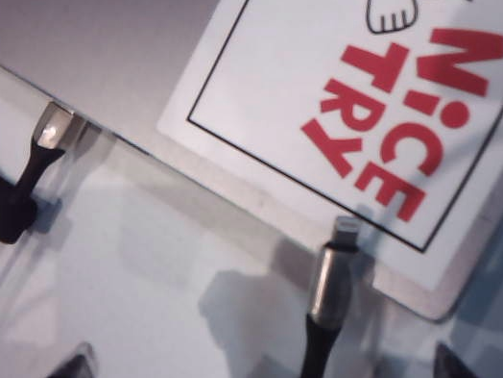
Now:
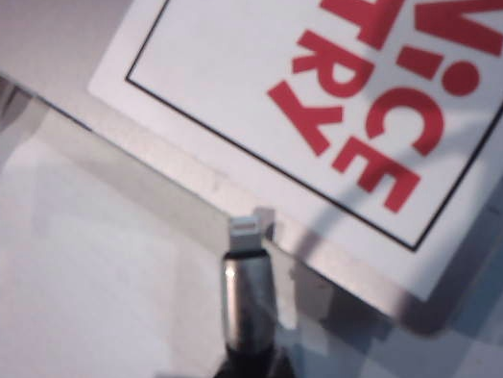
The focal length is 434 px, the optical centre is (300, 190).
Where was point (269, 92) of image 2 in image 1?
[302, 128]
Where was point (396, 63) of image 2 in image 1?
[403, 103]
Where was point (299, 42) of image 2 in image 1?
[326, 88]
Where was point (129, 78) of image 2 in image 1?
[190, 118]
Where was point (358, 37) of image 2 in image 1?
[372, 84]
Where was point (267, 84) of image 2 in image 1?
[300, 121]
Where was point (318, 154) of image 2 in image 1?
[343, 176]
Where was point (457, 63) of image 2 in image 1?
[451, 102]
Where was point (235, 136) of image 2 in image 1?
[276, 163]
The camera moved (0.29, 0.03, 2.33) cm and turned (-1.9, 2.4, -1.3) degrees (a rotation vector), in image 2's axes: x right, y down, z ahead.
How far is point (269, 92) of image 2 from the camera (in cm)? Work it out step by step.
In image 1: (302, 128)
Lens distortion: small
With the camera's turn undone = (302, 128) rotated by (1.9, -2.4, 1.3) degrees = (285, 113)
Parallax in y = 113 - 92 = 21 px
Pixels from centre = 113 - 190 = -77 px
Depth = (focal length × move down - pixels from centre × move ahead) / parallax = (434 × 0.03 - (-77) × 2.33) / 21 = (13.02 - (-179.41)) / 21 = 192.43 / 21 = 9.2 cm
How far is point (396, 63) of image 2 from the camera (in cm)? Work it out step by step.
In image 1: (403, 103)
Lens distortion: small
With the camera's turn undone = (403, 103) rotated by (1.9, -2.4, 1.3) degrees = (387, 91)
Parallax in y = 91 - 63 = 28 px
Pixels from centre = 91 - 190 = -99 px
Depth = (focal length × move down - pixels from centre × move ahead) / parallax = (434 × 0.03 - (-99) × 2.33) / 28 = (13.02 - (-230.67)) / 28 = 243.69 / 28 = 8.7 cm
